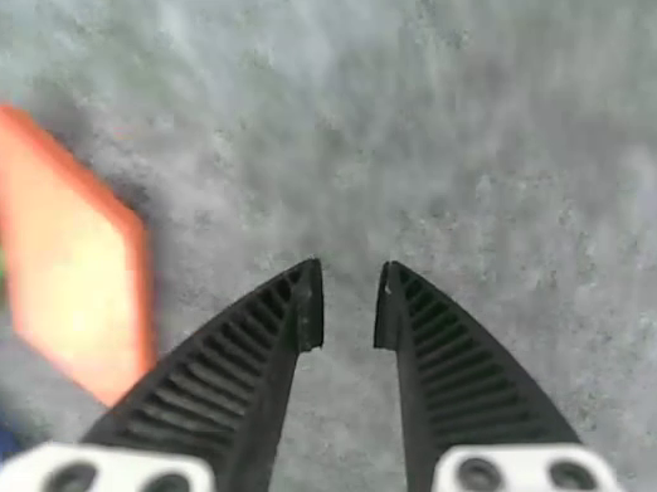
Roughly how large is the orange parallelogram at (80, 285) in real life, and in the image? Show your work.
Physical size ~ 5.6 cm
Opposite edges: (56, 140), (100, 402)
Size in the image = sqrt((100 - 56)**2 + (402 - 140)**2) = 266 px
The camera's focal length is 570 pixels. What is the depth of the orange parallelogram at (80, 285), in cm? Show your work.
Distance = focal length * physical size / size in the image = 570 * 5.6 / 266 = 12.0 cm
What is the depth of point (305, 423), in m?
0.136
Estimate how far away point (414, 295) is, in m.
0.113
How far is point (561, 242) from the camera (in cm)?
12.8
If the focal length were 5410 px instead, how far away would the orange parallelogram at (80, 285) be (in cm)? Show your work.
Distance = focal length * physical size / size in the image = 5410 * 5.6 / 266 = 113.9 cm
